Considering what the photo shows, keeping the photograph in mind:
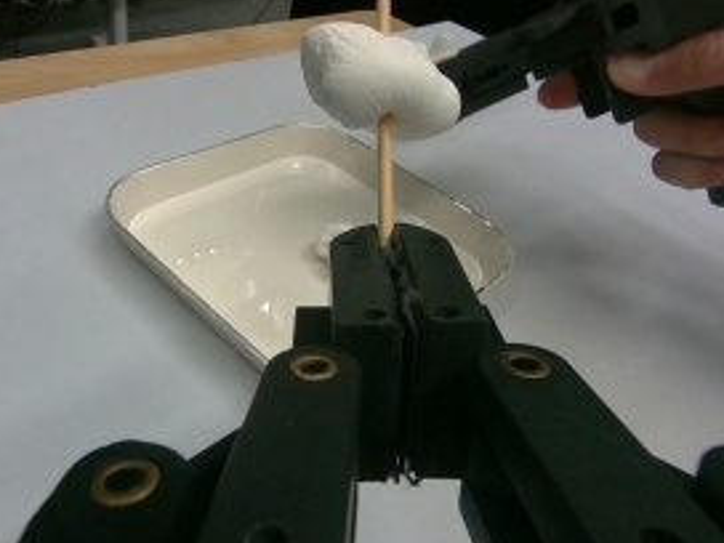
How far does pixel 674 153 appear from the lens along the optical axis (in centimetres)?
25.0

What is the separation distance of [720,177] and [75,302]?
271 mm

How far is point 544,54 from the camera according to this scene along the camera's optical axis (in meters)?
0.213

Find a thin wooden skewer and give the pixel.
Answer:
(384, 169)

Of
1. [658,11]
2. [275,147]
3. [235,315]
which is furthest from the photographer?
[275,147]

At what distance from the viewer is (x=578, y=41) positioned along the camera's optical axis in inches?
8.05

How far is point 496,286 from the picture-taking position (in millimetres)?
292

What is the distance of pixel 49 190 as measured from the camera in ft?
0.894

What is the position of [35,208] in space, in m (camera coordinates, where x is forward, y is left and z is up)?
(0.261, 0.153, 0.029)

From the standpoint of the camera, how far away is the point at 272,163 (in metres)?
0.327

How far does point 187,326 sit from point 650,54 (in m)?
0.199

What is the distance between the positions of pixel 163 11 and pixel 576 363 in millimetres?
2209

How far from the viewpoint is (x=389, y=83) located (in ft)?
0.285

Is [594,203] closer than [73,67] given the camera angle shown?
Yes

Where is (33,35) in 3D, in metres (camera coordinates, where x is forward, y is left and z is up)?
(1.707, 1.020, 0.730)

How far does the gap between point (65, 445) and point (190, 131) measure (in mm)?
211

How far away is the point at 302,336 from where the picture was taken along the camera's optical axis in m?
0.086

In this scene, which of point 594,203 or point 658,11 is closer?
point 658,11
